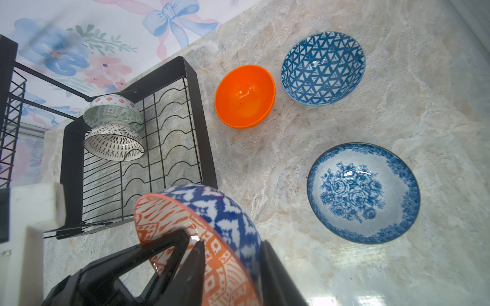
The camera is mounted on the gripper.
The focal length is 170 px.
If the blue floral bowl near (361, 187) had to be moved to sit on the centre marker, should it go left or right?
left

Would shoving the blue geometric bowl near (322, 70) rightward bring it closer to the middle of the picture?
no

